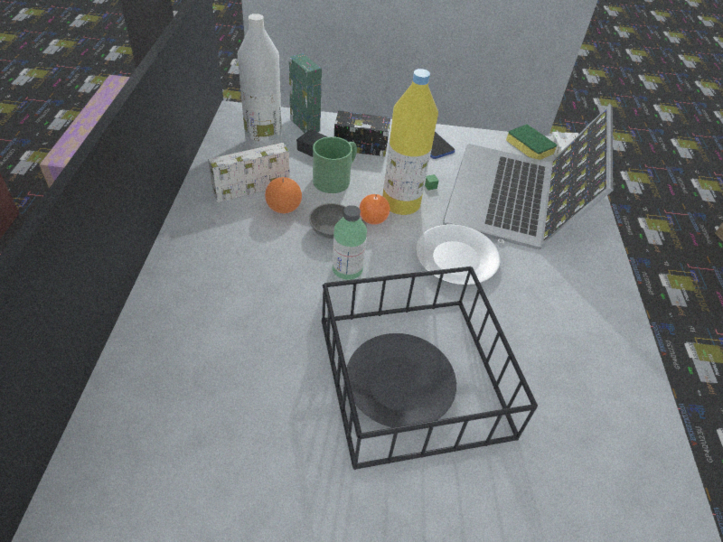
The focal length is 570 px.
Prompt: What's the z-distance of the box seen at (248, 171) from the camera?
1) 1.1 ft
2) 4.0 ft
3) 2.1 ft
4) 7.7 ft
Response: 2) 4.0 ft

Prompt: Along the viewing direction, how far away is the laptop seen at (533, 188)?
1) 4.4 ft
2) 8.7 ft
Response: 1) 4.4 ft

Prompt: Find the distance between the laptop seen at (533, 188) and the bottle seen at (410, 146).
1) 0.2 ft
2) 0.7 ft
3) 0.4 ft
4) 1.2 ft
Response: 4) 1.2 ft

